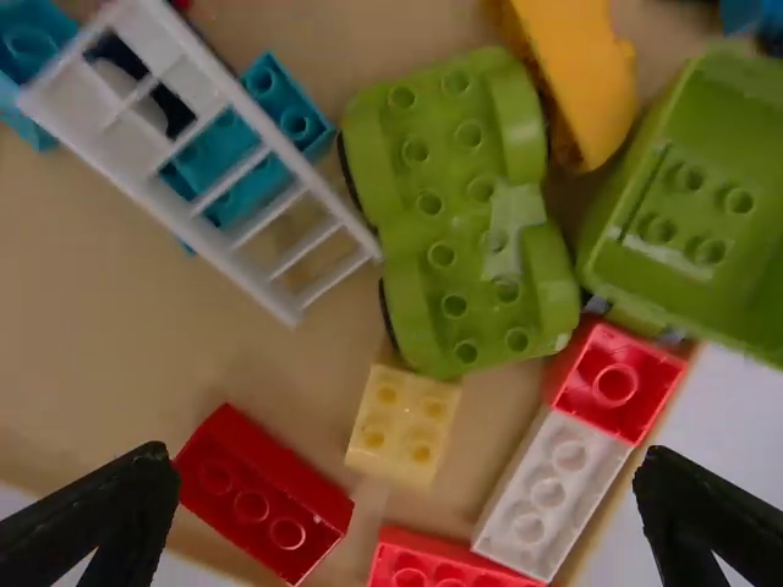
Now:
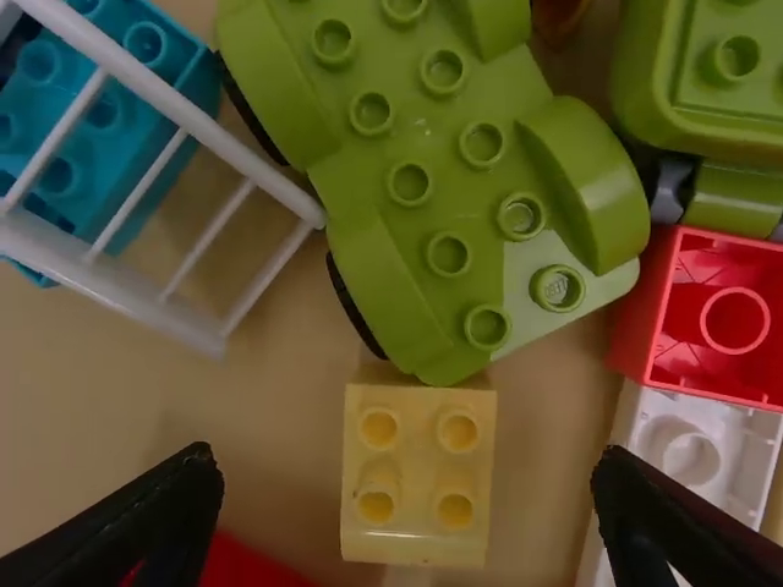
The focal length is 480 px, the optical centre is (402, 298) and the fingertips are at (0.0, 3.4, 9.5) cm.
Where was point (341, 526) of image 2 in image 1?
[349, 444]
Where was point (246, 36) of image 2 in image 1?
[362, 136]
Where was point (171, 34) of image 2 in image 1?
[313, 120]
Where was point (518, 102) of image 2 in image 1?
[524, 217]
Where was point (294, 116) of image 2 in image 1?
[379, 192]
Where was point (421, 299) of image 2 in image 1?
[430, 325]
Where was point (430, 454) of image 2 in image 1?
[412, 417]
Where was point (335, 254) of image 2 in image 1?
[385, 283]
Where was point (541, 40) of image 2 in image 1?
[551, 177]
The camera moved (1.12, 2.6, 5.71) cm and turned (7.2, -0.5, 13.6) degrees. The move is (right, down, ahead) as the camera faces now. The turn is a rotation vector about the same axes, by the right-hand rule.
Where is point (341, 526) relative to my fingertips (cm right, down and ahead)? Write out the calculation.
In image 1: (349, 444)
Lens distortion: small
Corrected for the turn = (349, 444) rotated by (-7.2, 0.5, -13.6) degrees = (396, 521)
Disparity in x = 396 - 341 = 55 px
Pixels from centre = 396 - 402 = -6 px
Depth = (focal length × move right - pixels from centre × move ahead) / disparity = (480 × 1.12 - (-6) × 5.71) / 55 = (537.6 - (-34.26)) / 55 = 571.86 / 55 = 10.4 cm
Right of the camera = (x - centre x) × depth / focal length = (341 - 402) × 10.4 / 480 = -1.3 cm
Down from the camera = (y - centre y) × depth / focal length = (526 - 298) × 10.4 / 480 = 4.9 cm
Offset = (right, down, depth) - fingertips = (-1.3, 4.9, 10.4) - (0.0, 3.4, 9.5) = (-1.3, 1.5, 0.9) cm
Between the fingers? maybe
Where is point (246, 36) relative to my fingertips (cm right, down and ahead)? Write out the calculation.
In image 1: (362, 136)
Lens distortion: small
Corrected for the turn = (362, 136) rotated by (-7.2, 0.5, -13.6) degrees = (339, 213)
Disparity in y = 213 - 36 = 177 px
Pixels from centre = 213 - 298 = -85 px
Depth = (focal length × move down - pixels from centre × move ahead) / disparity = (480 × 2.6 - (-85) × 5.71) / 177 = (1248 - (-485.35)) / 177 = 1733.35 / 177 = 9.8 cm
Right of the camera = (x - centre x) × depth / focal length = (246 - 402) × 9.8 / 480 = -3.2 cm
Down from the camera = (y - centre y) × depth / focal length = (36 - 298) × 9.8 / 480 = -5.3 cm
Offset = (right, down, depth) - fingertips = (-3.2, -5.3, 9.8) - (0.0, 3.4, 9.5) = (-3.2, -8.7, 0.3) cm
Between the fingers? no
